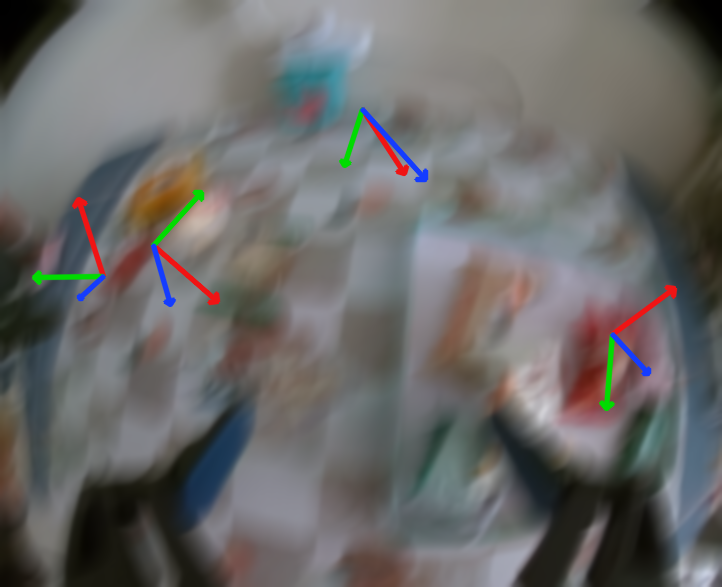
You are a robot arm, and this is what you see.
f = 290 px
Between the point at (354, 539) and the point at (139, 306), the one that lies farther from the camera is the point at (139, 306).
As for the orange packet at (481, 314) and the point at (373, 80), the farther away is the point at (373, 80).
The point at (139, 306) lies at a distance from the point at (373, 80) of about 425 millimeters.
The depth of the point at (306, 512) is 151 millimeters.
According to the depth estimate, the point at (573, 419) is 167 millimeters from the camera.
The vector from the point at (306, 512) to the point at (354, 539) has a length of 39 millimeters.
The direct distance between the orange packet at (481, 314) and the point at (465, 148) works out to 255 millimeters.
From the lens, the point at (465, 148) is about 315 millimeters away.
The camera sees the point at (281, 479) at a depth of 162 millimeters.
